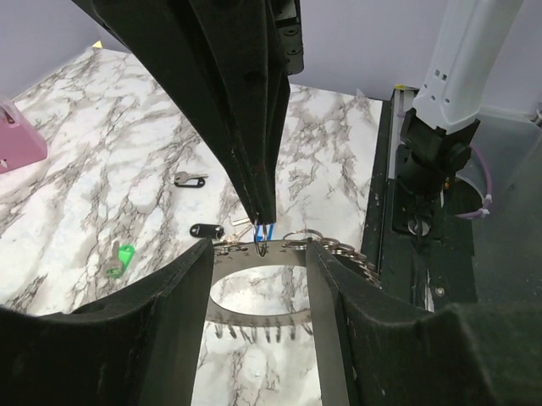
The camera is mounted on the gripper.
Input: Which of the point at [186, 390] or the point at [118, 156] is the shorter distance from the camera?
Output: The point at [186, 390].
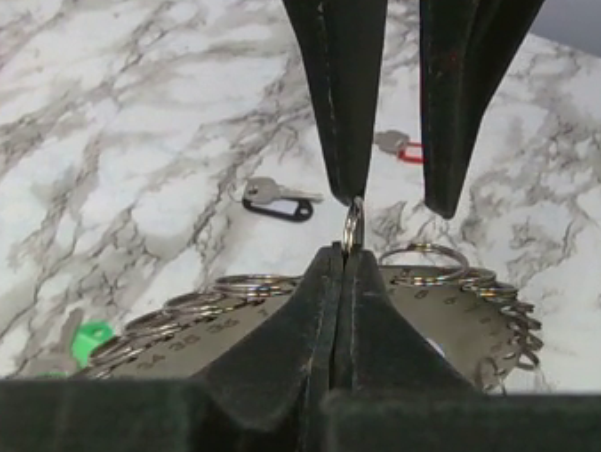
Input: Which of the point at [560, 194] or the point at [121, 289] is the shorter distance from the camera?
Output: The point at [121, 289].
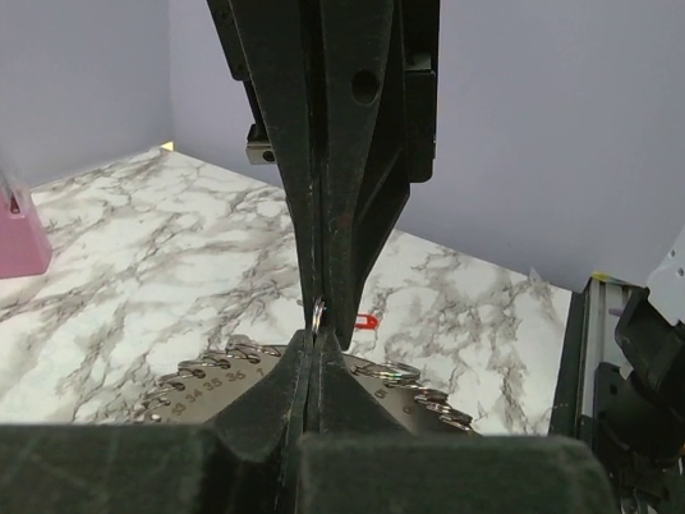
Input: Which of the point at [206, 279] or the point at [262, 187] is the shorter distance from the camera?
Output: The point at [206, 279].
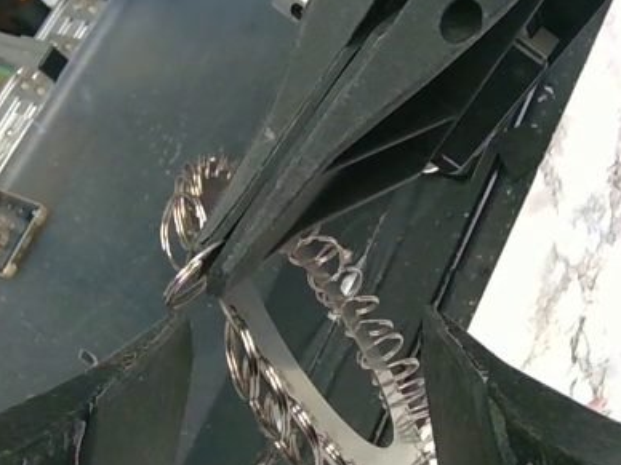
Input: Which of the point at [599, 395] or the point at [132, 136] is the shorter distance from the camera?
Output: The point at [599, 395].
